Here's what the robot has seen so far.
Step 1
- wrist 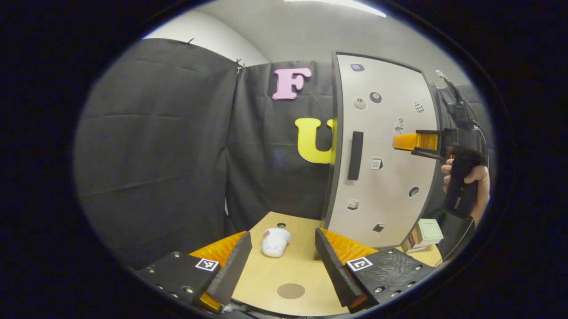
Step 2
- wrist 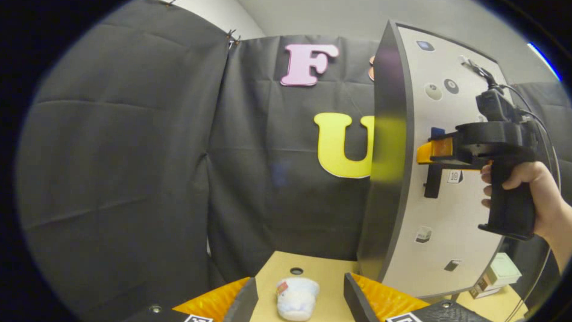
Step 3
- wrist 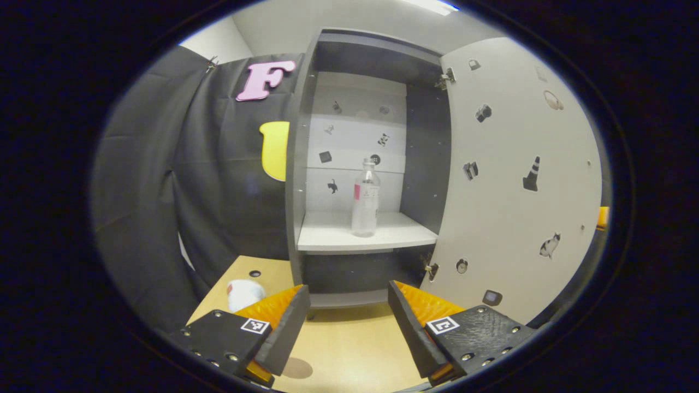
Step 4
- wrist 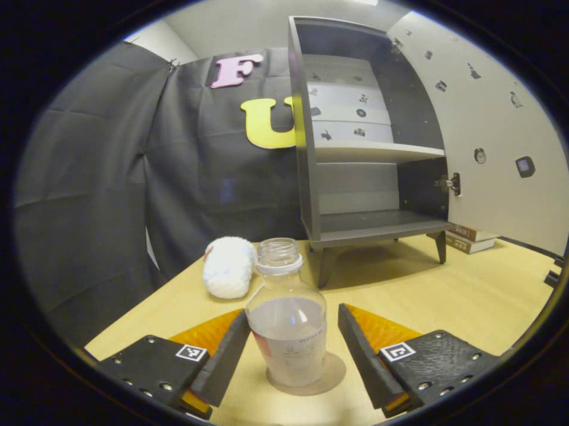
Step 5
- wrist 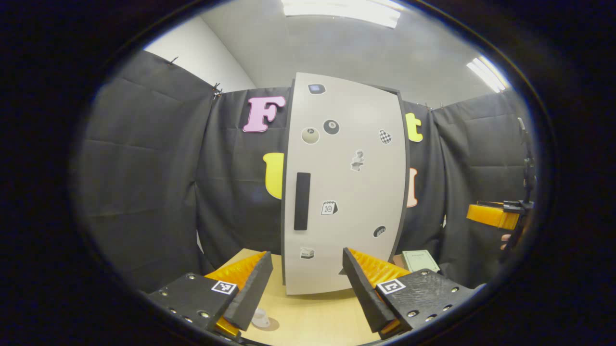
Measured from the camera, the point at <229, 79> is 62.1 in away.
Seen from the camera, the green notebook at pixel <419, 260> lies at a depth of 23.8 in.
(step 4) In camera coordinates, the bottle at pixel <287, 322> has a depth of 4.0 in.
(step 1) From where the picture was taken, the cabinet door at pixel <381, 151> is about 13.6 in away.
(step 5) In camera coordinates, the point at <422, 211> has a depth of 34.0 in.
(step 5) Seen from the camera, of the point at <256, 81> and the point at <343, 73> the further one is the point at <256, 81>.
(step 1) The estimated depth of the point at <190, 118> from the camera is 31.8 in.
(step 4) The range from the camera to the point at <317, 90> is 22.7 in.
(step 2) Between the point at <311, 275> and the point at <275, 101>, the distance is 37.9 in.
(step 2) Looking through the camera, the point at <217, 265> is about 42.2 in away.
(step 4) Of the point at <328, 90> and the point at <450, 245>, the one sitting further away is the point at <328, 90>.
